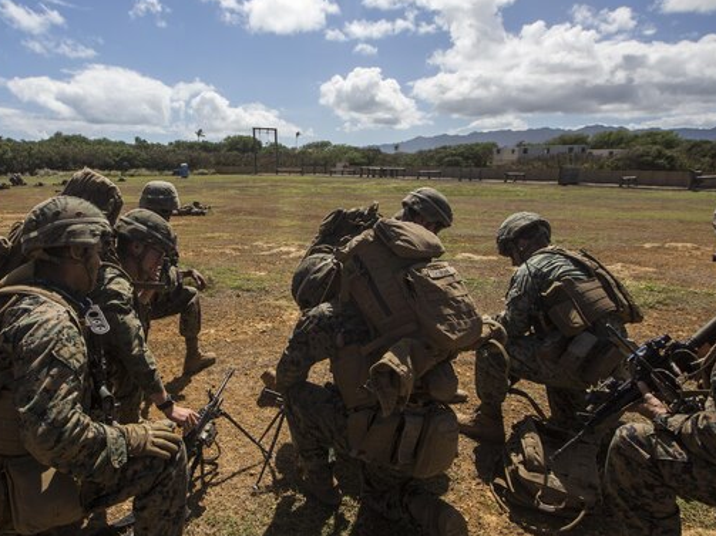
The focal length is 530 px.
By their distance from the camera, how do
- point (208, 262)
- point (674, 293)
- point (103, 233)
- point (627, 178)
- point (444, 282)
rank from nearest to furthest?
point (103, 233) → point (444, 282) → point (674, 293) → point (208, 262) → point (627, 178)

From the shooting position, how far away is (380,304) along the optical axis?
11.2 feet

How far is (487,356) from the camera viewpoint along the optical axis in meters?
4.83

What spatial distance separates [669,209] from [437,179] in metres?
29.0

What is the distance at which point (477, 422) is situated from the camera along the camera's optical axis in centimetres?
504

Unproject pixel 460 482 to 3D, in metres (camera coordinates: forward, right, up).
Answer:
(4.37, 0.81, -1.75)

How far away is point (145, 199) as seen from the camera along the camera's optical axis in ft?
19.9

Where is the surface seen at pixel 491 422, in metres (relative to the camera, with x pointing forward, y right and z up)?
(5.01, 1.20, -1.43)

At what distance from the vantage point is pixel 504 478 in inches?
172

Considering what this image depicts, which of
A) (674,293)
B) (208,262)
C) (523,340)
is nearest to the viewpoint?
(523,340)

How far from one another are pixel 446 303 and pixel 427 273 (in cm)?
22

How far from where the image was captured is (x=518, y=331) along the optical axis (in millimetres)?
4861

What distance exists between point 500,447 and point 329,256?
7.70ft

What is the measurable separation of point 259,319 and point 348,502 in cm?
461

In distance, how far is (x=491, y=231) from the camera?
61.3ft

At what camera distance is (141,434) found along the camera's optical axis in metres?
2.56

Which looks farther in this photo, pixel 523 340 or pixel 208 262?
pixel 208 262

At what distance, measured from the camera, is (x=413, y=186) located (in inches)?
1638

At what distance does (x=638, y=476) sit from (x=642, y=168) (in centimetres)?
6233

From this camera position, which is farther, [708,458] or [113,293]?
[113,293]

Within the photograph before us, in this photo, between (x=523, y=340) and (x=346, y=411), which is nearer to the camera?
(x=346, y=411)

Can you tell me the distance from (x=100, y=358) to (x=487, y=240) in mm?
14661

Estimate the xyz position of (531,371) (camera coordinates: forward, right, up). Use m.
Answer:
(4.72, 1.45, -0.90)
